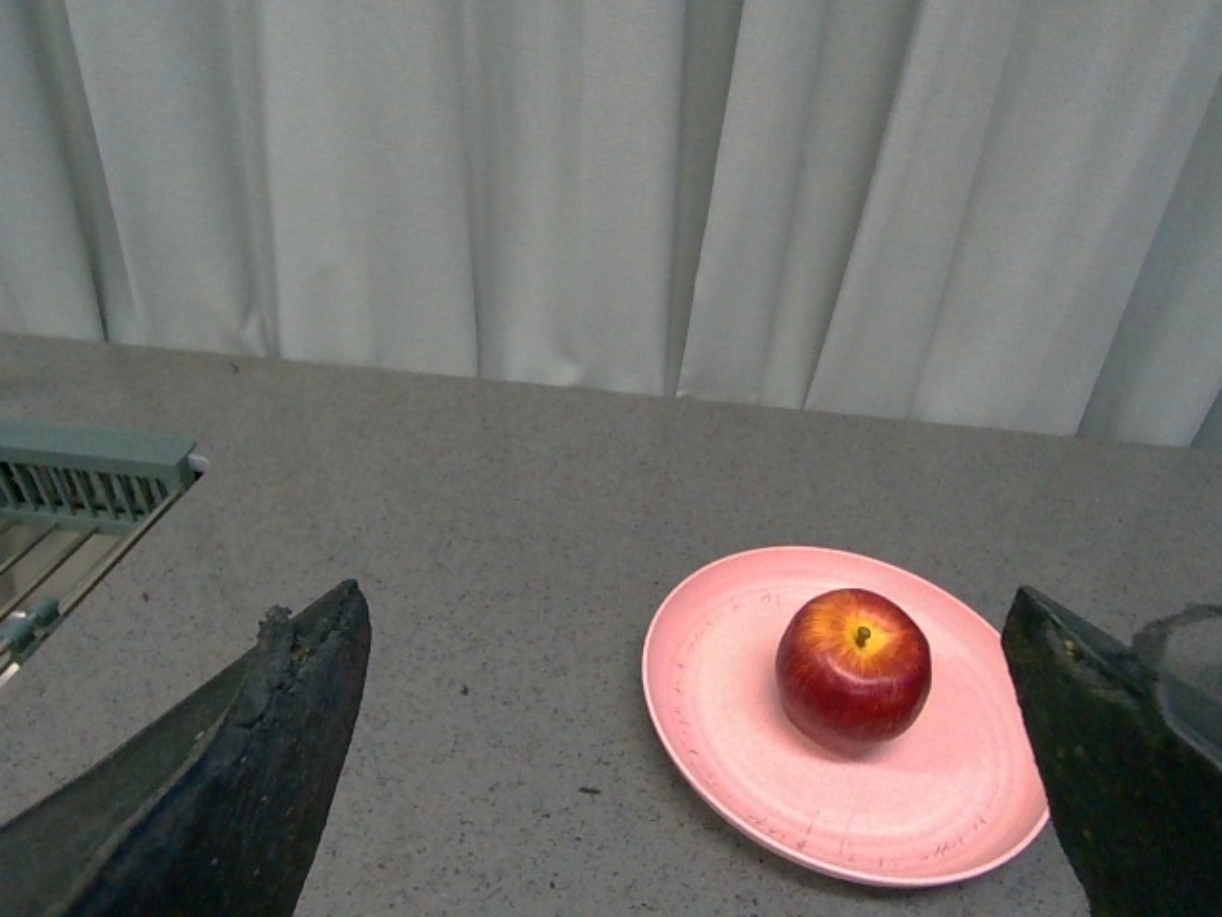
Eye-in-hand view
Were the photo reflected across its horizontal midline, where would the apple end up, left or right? right
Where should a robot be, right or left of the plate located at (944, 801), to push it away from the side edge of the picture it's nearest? right
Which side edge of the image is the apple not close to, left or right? left
